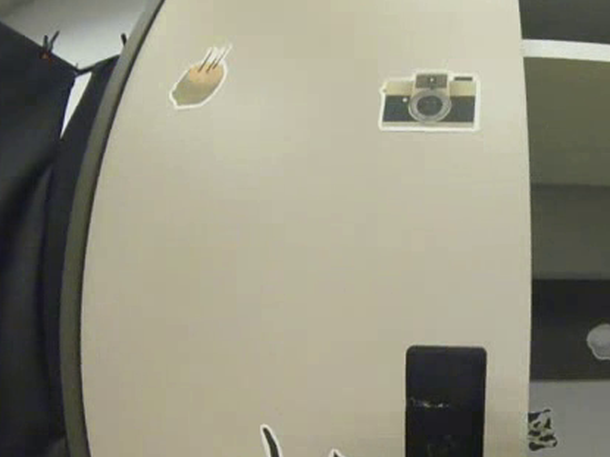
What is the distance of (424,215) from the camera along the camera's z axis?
0.22m

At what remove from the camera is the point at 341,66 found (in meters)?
0.26

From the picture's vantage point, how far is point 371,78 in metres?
0.25

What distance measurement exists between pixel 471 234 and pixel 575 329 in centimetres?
32.5

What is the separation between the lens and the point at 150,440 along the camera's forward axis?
23.6 centimetres

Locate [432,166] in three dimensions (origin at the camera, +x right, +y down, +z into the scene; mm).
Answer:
(61, -35, 222)

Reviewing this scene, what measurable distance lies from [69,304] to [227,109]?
0.17m

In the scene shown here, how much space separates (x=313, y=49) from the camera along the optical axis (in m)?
0.27

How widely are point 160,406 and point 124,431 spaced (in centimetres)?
3.8

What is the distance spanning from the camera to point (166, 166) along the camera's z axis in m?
0.27

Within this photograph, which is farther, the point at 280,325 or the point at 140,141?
the point at 140,141

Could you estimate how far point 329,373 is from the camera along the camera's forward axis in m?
0.21

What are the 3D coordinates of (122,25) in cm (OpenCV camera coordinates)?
(-56.7, -66.1, 117.7)

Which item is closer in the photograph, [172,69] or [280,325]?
[280,325]

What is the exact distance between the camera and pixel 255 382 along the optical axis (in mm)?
222

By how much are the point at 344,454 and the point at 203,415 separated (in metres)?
0.08

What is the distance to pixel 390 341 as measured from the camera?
0.21 m

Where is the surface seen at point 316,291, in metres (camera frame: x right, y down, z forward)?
(0.005, 0.034, 0.223)

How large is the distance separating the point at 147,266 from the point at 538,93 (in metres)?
0.27

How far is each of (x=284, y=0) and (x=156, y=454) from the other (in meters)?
0.32
